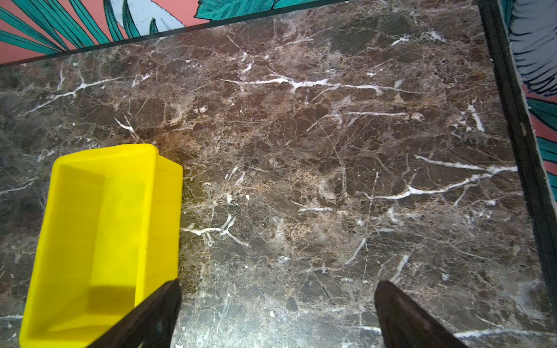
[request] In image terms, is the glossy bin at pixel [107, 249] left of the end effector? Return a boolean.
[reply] True
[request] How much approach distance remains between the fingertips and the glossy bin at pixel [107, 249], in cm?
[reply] Looks like 17.7 cm.
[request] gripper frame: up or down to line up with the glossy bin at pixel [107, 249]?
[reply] Shift down.
